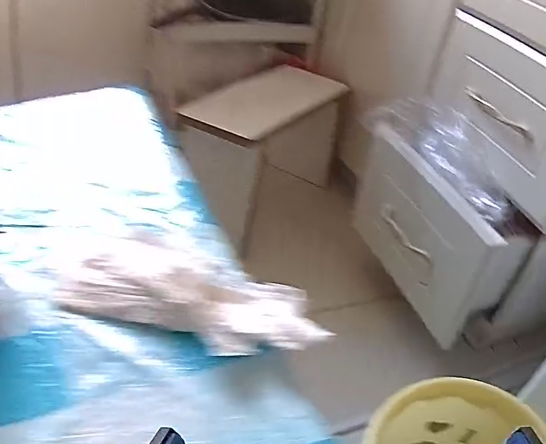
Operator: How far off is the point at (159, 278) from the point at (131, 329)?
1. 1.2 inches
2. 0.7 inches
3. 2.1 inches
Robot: 1
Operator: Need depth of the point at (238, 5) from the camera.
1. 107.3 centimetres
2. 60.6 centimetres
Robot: 1
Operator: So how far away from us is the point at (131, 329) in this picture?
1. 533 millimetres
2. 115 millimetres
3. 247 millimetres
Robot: 3
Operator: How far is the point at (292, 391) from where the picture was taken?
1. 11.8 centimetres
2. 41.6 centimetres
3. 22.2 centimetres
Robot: 3
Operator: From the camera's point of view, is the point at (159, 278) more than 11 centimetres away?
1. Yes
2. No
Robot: 1
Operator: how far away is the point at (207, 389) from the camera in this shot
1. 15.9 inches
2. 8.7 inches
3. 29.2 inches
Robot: 2
